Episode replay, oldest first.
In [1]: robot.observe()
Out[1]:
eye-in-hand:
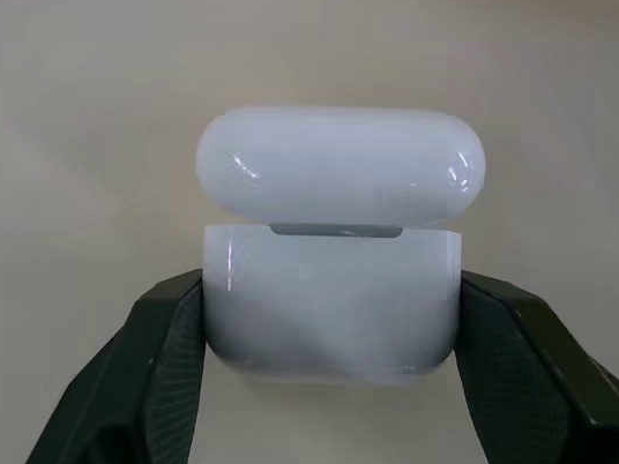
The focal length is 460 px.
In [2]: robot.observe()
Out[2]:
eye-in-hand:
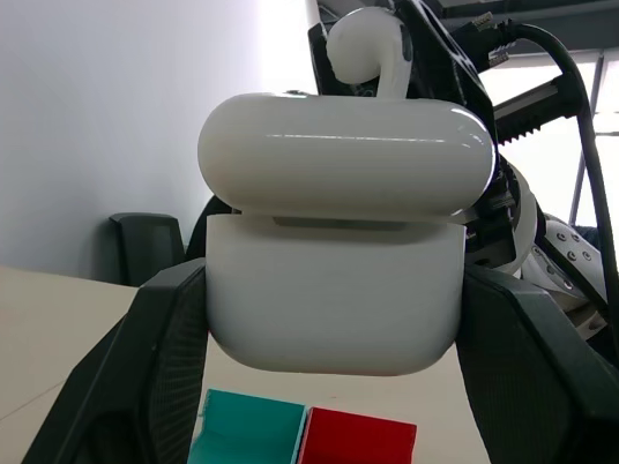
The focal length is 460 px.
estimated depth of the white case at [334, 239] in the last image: 0.09 metres
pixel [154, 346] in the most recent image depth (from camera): 0.06 metres
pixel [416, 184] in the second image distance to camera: 0.08 metres
